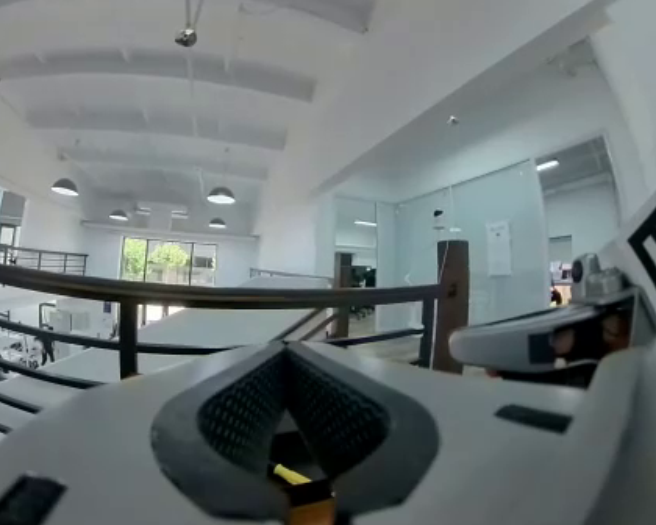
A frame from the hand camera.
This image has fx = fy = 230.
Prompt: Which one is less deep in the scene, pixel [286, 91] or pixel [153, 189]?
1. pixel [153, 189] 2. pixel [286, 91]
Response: 2.

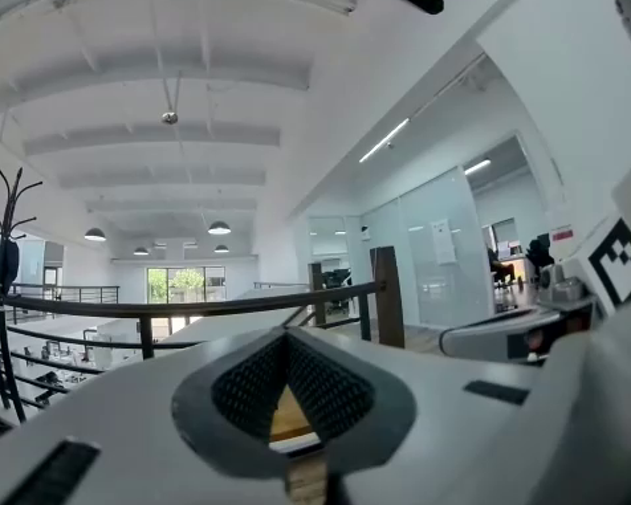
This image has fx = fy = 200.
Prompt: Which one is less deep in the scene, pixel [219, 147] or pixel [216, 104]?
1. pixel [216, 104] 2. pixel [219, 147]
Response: 1.

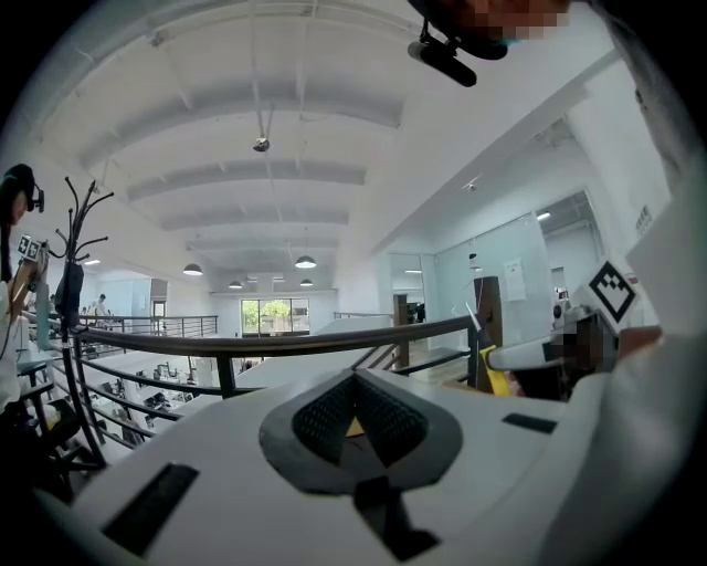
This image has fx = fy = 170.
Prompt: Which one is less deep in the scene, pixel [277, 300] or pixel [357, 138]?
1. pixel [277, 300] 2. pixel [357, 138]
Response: 2.

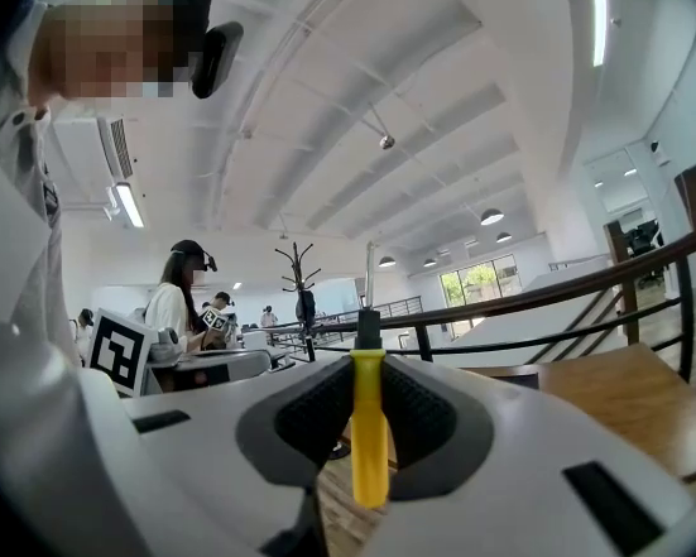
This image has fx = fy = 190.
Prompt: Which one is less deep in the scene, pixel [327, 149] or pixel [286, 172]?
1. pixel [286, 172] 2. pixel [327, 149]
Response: 2.

